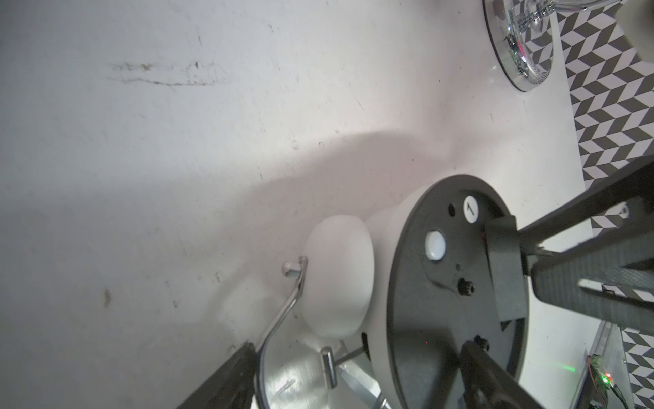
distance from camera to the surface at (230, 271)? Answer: 10.4 cm.
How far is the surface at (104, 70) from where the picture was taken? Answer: 8.9 cm.
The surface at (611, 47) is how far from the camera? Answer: 39.0 cm.
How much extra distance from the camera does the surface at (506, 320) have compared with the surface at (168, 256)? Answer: 3.4 cm.
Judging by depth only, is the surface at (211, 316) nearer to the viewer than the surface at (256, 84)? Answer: Yes.
